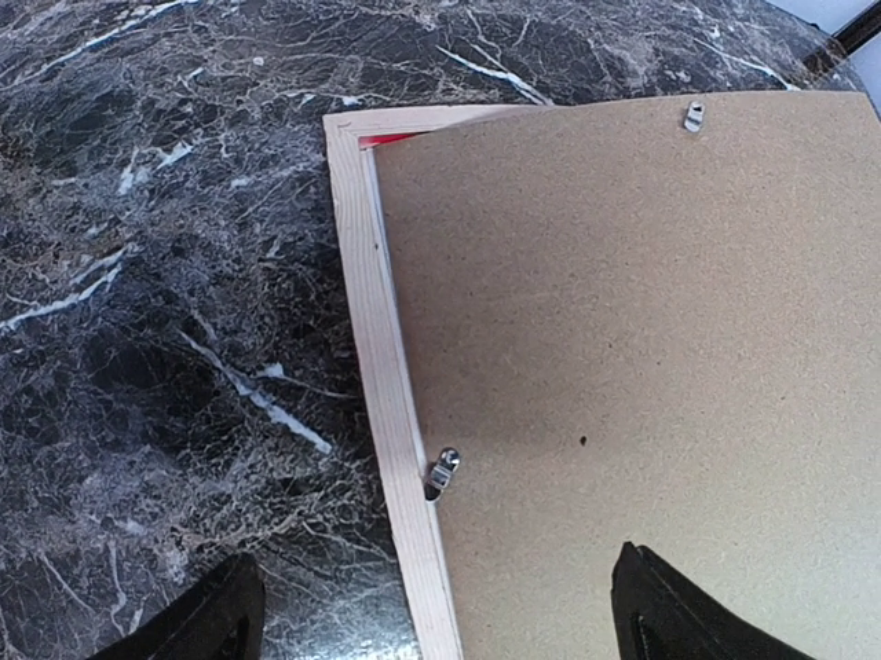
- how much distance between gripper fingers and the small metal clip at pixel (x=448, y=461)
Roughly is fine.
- 4 in
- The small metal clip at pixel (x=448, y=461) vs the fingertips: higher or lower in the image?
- higher
